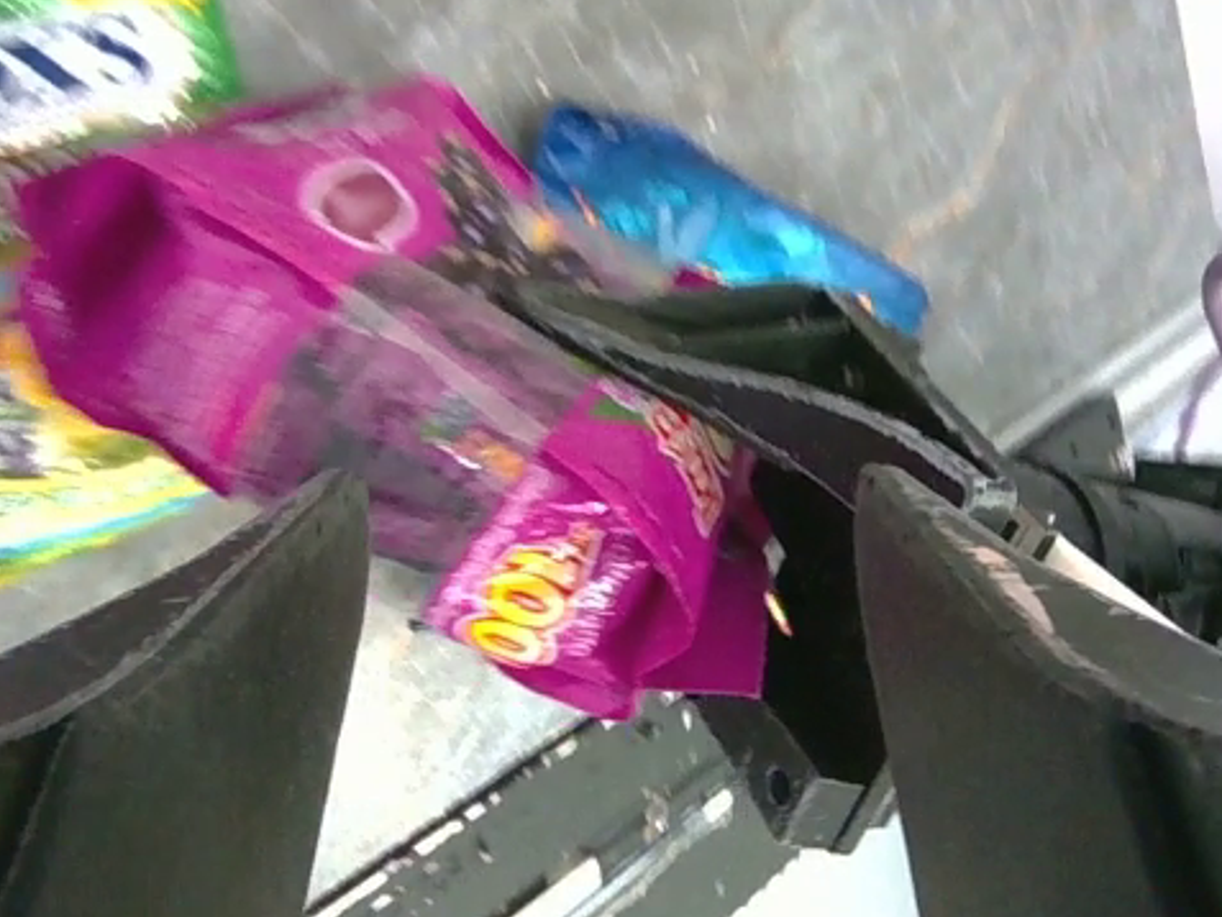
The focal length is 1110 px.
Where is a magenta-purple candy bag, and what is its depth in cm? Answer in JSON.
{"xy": [267, 329], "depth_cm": 21.4}
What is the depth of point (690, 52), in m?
0.441
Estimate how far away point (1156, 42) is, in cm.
65.6
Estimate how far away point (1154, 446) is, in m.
0.658
